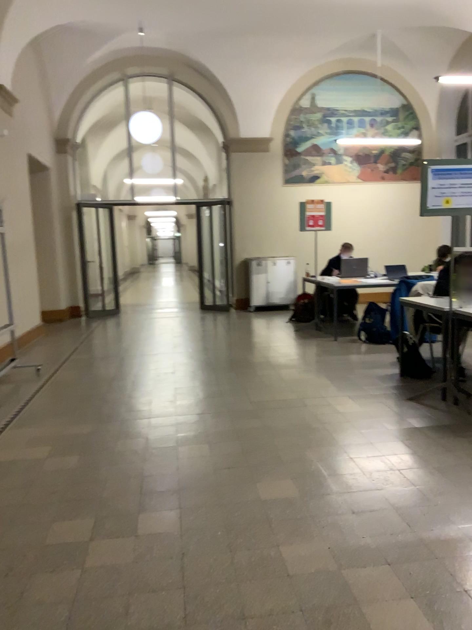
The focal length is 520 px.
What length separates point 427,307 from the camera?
428 centimetres

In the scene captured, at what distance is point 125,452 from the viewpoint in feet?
10.6

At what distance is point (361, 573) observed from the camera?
198 centimetres

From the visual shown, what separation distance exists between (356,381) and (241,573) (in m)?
2.83

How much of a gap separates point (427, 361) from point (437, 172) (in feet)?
5.56

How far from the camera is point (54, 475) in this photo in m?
2.95

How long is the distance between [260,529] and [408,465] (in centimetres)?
105

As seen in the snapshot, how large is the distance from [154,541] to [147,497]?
41cm

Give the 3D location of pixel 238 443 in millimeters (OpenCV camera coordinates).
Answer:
(22, 851, 3314)

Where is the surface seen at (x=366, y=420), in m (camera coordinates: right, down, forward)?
(0.91, 0.78, 3.64)

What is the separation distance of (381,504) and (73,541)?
55.6 inches

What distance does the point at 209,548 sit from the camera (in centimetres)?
218

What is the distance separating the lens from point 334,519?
7.77ft

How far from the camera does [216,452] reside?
317 centimetres

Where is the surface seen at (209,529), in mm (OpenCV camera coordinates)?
(-116, 981, 2330)

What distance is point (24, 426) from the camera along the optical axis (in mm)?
3748

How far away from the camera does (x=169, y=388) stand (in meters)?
4.53
